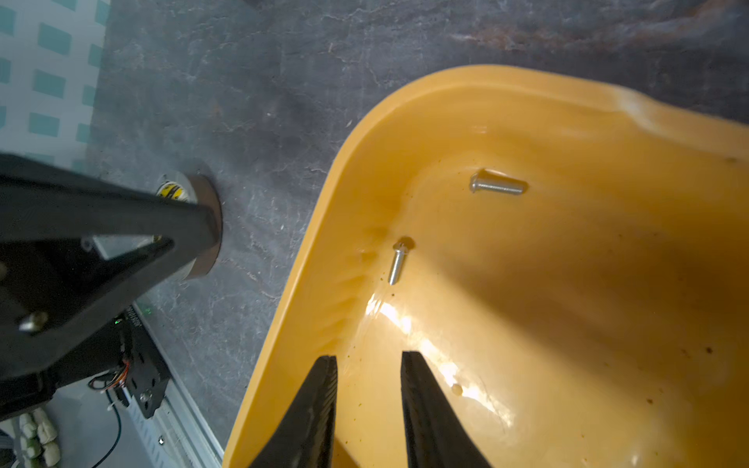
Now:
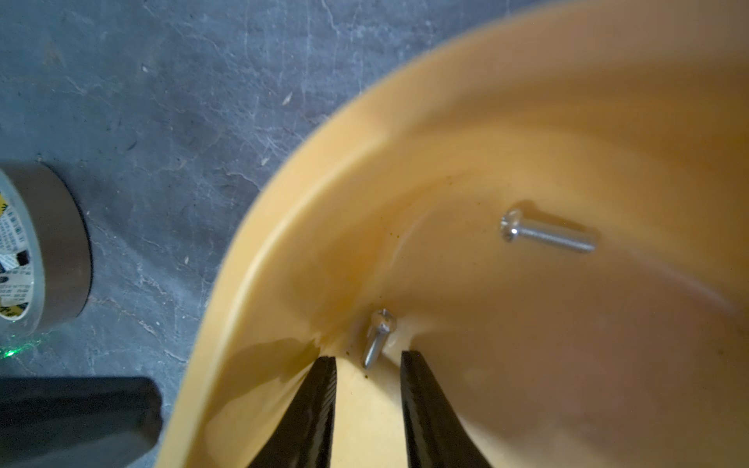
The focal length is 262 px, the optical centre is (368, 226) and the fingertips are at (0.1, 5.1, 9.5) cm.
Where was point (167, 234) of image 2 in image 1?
[271, 211]
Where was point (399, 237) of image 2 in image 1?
[411, 197]
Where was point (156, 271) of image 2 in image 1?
[262, 237]
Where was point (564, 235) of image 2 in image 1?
[505, 185]
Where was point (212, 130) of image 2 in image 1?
[304, 145]
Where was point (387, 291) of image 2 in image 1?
[405, 232]
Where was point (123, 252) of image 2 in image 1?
[242, 226]
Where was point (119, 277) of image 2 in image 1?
[237, 243]
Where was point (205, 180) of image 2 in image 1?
[298, 175]
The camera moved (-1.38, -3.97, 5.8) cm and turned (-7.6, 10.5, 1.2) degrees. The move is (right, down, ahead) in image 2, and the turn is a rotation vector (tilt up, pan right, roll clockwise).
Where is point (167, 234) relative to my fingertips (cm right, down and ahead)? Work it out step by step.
Match in image 1: (271, 211)
Lens distortion: small
Without the rotation = (271, 211) rotated by (7.6, -10.5, -1.2) degrees = (209, 175)
Disparity in y = 175 − 234 = -59 px
Pixels from centre = 175 − 226 = -51 px
Depth = (focal length × move down − pixels from centre × move ahead) / disparity = (262 × (-3.97) − (-51) × 5.8) / (-59) = (-1040.14 − (-295.8)) / (-59) = -744.34 / (-59) = 12.6 cm
Right of the camera = (x − centre x) × depth / focal length = (167 − 368) × 12.6 / 262 = -9.7 cm
Down from the camera = (y − centre y) × depth / focal length = (234 − 226) × 12.6 / 262 = 0.4 cm
From the fingertips = (right, down, depth) − fingertips = (-9.7, 0.4, 12.6) − (0.1, 5.1, 9.5) = (-9.8, -4.7, 3.1) cm
If I closed now, would that point be between the fingertips? no
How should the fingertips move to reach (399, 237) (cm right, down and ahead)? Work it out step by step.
Match in image 1: (411, 197)
Lens distortion: small
Without the rotation = (411, 197) rotated by (7.6, -10.5, -1.2) degrees = (362, 161)
Disparity in y = 161 − 237 = -76 px
Pixels from centre = 161 − 226 = -65 px
Depth = (focal length × move down − pixels from centre × move ahead) / disparity = (262 × (-3.97) − (-65) × 5.8) / (-76) = (-1040.14 − (-377)) / (-76) = -663.14 / (-76) = 8.7 cm
Right of the camera = (x − centre x) × depth / focal length = (399 − 368) × 8.7 / 262 = 1.0 cm
Down from the camera = (y − centre y) × depth / focal length = (237 − 226) × 8.7 / 262 = 0.4 cm
From the fingertips = (right, down, depth) − fingertips = (1.0, 0.4, 8.7) − (0.1, 5.1, 9.5) = (0.9, -4.7, -0.8) cm
If I closed now, would that point be between the fingertips? no
